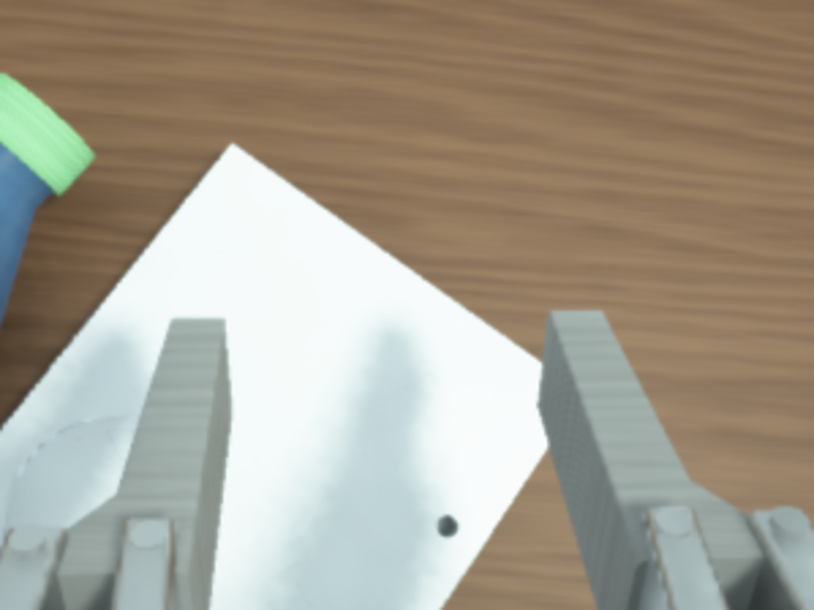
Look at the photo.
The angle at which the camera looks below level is 78°.
